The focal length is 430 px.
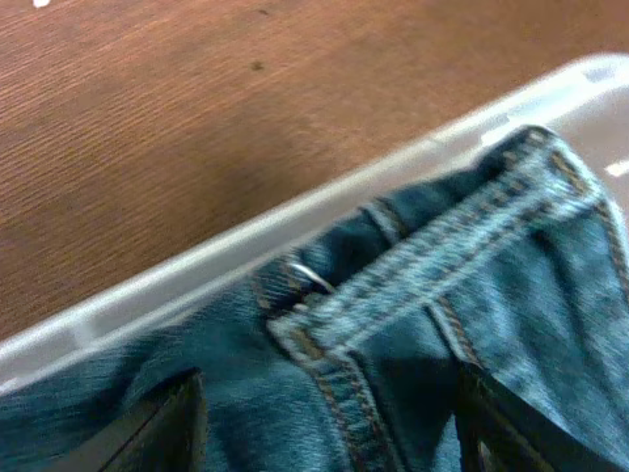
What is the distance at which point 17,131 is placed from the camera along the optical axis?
215 mm

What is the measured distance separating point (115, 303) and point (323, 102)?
0.151 m

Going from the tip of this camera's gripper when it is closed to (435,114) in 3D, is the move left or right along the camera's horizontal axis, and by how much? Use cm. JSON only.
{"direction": "right", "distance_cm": 6.9}

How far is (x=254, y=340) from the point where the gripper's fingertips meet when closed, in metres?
0.021

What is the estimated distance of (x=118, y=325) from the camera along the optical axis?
0.207 m

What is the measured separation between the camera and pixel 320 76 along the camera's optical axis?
24.4 centimetres

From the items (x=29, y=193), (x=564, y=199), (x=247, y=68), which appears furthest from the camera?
(x=247, y=68)

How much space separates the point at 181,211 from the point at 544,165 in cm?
17.2

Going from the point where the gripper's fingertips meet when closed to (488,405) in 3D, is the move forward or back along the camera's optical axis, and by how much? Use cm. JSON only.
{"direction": "back", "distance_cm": 2.0}

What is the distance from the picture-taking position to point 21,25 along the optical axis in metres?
0.222

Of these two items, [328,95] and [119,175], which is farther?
[328,95]

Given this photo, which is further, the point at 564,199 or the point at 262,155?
the point at 262,155

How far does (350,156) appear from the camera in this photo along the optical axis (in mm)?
240

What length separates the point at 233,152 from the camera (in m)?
0.230

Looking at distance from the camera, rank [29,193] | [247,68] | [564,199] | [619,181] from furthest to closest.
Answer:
[619,181], [247,68], [29,193], [564,199]

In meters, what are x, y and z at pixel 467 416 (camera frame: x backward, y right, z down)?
(-0.086, 0.032, 0.037)

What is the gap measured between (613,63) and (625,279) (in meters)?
0.245

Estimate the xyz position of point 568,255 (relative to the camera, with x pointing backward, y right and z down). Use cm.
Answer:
(-10.6, 6.5, 0.5)

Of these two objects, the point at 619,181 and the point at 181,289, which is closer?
the point at 181,289

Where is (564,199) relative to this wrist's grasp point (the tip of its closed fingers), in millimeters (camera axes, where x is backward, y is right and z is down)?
(-10, 60, -43)

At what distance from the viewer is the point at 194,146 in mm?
227

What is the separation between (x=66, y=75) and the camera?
222 millimetres

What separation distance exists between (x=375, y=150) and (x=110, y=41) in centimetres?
15.3

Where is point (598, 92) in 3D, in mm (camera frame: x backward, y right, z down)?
(-270, 187, -95)

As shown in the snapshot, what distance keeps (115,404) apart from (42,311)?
4.66 inches

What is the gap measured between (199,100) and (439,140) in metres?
0.138

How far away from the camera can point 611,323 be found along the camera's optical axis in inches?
4.13
